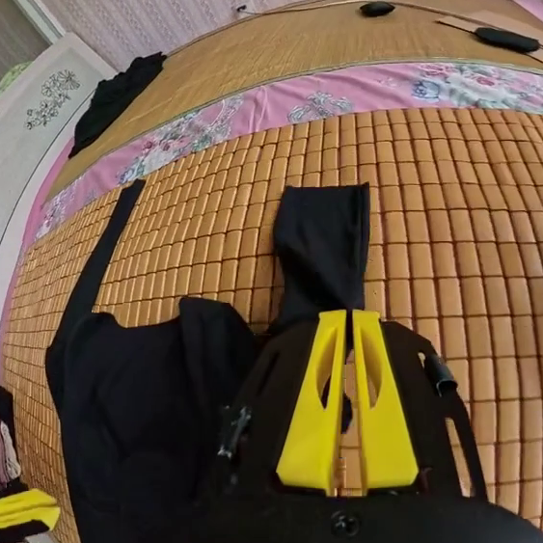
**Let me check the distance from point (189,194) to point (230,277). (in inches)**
About 6.5 in

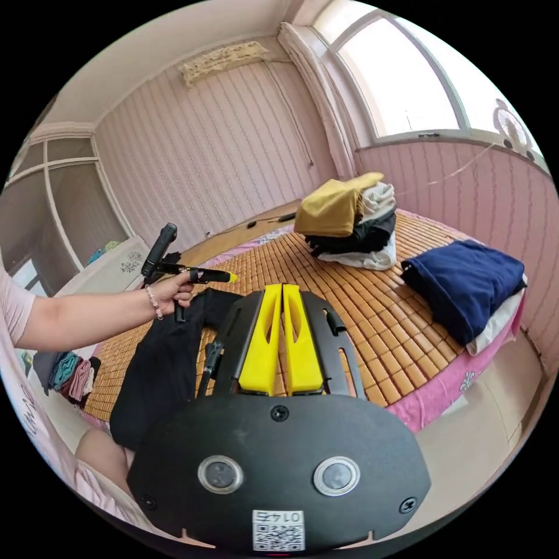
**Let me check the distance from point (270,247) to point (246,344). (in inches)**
About 26.0 in

